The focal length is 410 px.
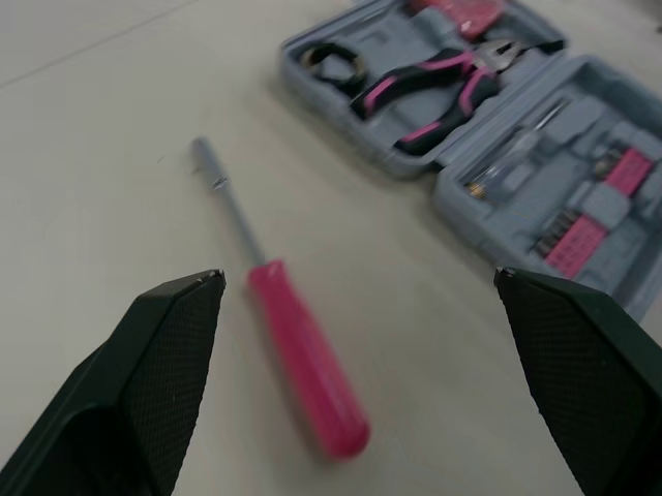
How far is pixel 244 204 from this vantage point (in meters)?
0.227

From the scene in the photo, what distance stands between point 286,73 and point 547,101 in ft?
0.573

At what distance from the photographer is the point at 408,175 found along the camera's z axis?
23.3cm

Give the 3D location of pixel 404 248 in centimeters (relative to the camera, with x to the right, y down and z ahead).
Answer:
(4.2, 0.0, 22.7)

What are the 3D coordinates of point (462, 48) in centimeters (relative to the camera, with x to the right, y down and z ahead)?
(9.5, -14.3, 28.7)

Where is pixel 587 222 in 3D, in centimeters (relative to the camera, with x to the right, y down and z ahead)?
(14.2, -1.4, 22.1)

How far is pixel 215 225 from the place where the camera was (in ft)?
0.718

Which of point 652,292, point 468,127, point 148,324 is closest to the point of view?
point 148,324

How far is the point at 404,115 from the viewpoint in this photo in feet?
0.840

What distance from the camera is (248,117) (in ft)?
0.846

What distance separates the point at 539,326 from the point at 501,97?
8.78 inches

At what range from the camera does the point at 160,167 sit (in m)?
0.232

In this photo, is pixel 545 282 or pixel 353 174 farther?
pixel 353 174

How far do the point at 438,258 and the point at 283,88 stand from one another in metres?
0.153

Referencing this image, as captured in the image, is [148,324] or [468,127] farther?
[468,127]

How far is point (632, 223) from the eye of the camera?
24.0 cm

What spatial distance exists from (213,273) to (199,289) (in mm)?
13

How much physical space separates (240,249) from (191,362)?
136 millimetres

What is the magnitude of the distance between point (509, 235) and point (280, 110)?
0.526 ft

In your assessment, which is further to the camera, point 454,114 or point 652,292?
point 454,114

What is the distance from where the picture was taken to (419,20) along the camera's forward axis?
0.970 feet

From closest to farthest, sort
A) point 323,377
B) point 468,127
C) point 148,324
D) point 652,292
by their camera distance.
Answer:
1. point 148,324
2. point 323,377
3. point 652,292
4. point 468,127

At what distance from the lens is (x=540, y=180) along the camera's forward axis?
24.8 centimetres
